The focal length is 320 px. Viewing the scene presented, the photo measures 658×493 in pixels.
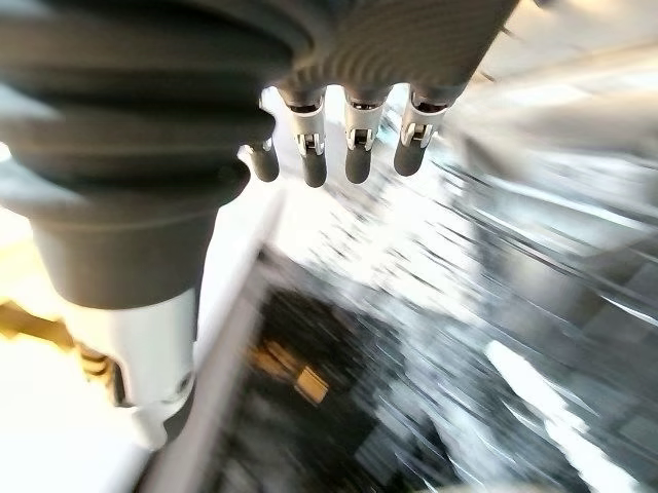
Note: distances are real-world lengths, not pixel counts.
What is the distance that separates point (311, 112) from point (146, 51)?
3.90 inches

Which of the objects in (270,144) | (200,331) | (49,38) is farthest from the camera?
(200,331)

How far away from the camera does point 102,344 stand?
0.073 m

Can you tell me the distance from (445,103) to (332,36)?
6.5 centimetres

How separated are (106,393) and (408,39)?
0.361 feet

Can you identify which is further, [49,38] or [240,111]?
[240,111]

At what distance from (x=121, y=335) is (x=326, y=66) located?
0.080 m

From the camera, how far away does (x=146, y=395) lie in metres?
0.087

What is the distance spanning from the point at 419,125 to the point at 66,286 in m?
0.134

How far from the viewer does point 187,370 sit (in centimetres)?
9.4

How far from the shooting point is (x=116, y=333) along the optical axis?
0.238ft

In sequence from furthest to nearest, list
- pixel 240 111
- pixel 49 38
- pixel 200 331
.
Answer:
pixel 200 331, pixel 240 111, pixel 49 38

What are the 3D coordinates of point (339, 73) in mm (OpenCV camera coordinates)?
(7, -49, 85)

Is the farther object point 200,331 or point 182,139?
point 200,331

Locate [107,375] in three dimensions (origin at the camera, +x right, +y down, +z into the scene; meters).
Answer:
(-0.050, 0.027, 0.078)

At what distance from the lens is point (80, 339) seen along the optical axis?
74 millimetres

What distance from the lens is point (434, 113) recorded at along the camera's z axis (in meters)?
0.127

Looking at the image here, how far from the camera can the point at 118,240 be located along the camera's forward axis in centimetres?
6.0

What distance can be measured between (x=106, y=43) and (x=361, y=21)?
48 millimetres

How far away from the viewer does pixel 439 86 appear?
9.2cm

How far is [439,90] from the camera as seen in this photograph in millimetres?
96

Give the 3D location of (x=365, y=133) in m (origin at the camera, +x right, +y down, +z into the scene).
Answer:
(0.025, -0.062, 0.155)
